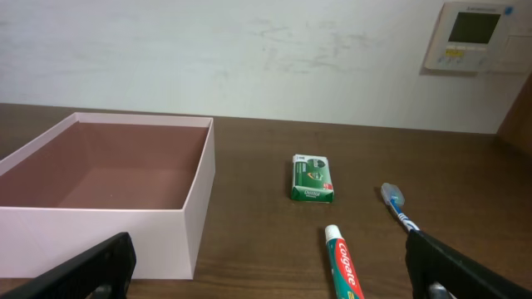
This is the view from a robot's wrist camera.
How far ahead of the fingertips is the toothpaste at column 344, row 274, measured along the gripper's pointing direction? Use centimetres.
About 11.3 cm
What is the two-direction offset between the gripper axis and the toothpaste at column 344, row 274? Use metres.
0.077 m to the right, 0.146 m down
